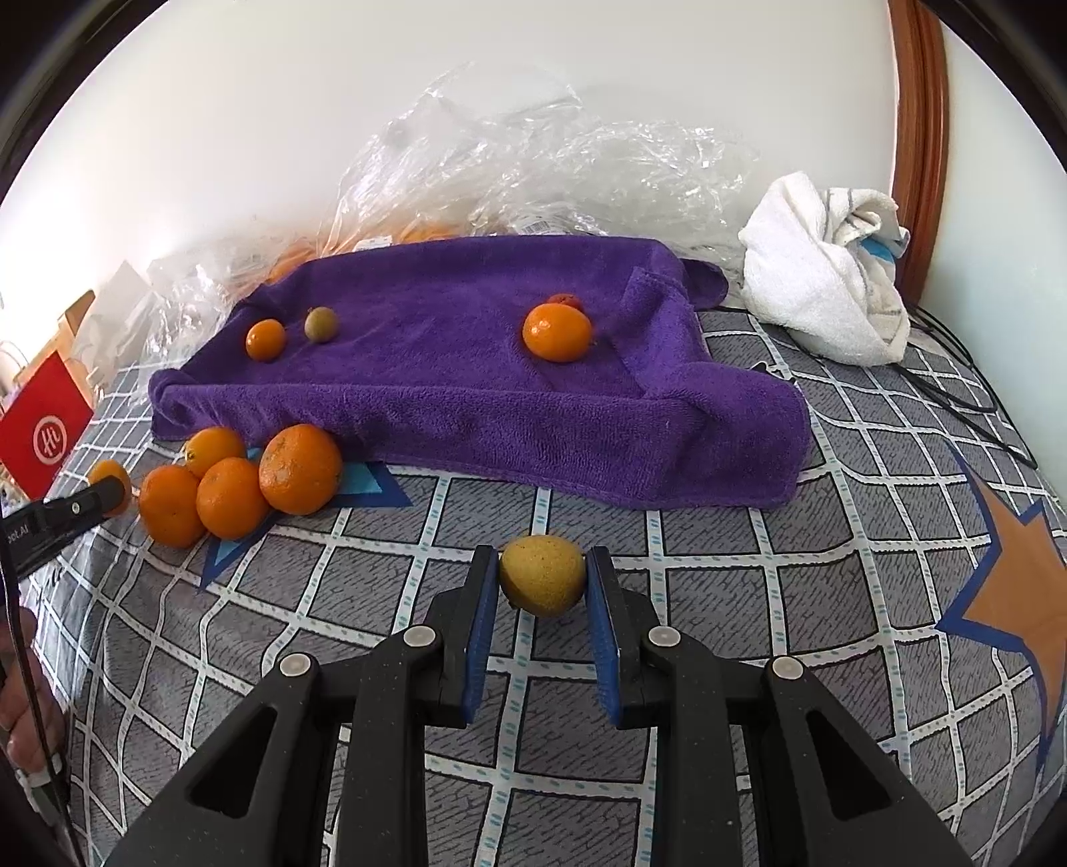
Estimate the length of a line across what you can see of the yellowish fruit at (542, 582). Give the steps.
Physical span ≈ 2.4 cm
Edge pixels: (542, 534), (542, 617)
Apparent span = 617 − 534 = 83 px
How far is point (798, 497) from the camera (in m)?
0.147
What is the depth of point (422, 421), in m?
0.160
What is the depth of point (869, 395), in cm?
19.3
